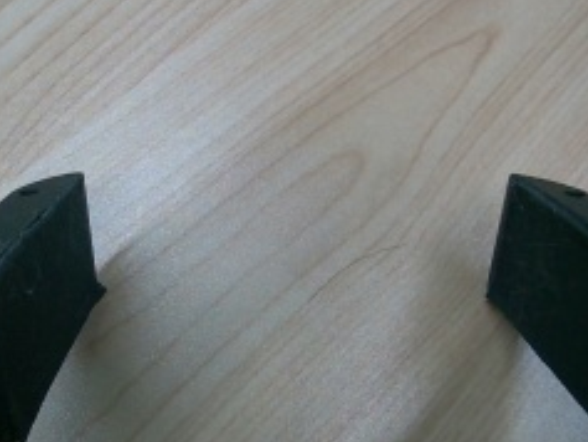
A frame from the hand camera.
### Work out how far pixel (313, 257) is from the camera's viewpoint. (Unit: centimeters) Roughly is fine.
11

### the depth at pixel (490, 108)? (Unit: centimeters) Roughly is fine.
13

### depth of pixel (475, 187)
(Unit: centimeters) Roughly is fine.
12

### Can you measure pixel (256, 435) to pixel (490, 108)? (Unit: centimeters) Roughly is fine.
9

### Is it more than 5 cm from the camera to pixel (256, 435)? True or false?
true

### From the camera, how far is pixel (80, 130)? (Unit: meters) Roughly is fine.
0.12

